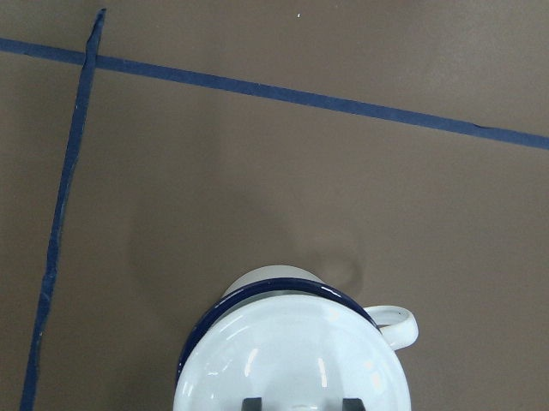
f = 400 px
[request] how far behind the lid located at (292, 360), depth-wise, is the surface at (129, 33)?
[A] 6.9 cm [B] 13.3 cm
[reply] B
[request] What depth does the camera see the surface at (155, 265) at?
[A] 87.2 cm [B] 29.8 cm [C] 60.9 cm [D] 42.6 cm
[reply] B
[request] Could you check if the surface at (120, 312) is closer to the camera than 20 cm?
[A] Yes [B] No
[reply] B
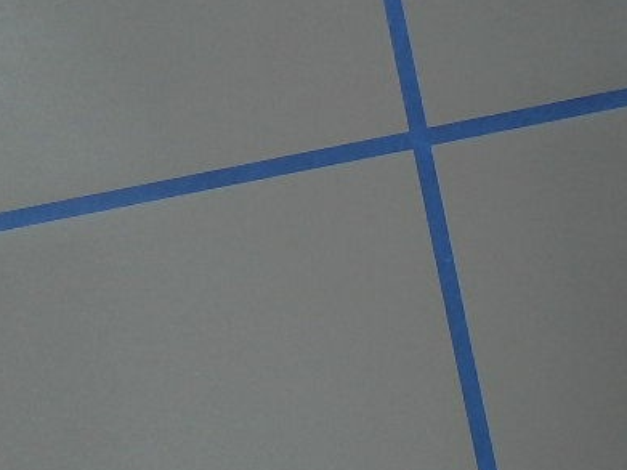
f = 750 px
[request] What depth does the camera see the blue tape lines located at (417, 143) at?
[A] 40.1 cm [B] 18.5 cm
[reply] A
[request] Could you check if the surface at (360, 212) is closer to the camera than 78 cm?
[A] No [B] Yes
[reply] B
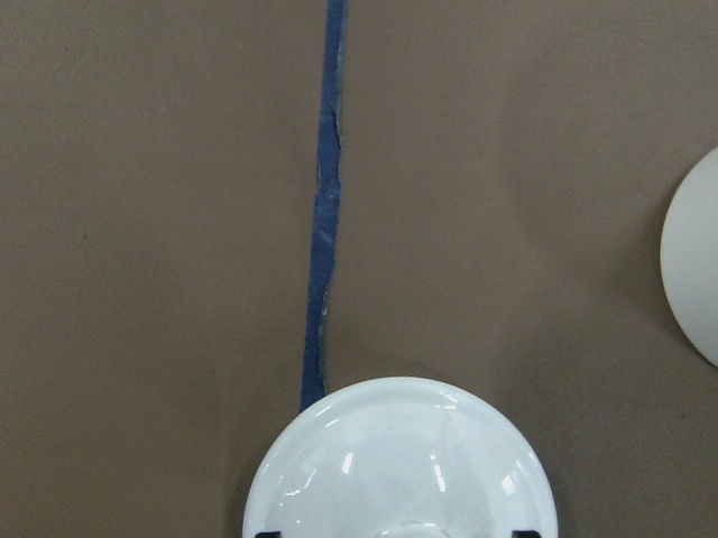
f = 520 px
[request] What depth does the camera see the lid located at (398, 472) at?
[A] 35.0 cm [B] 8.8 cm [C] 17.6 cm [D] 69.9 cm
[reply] C
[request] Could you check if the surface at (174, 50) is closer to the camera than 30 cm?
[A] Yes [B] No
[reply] A
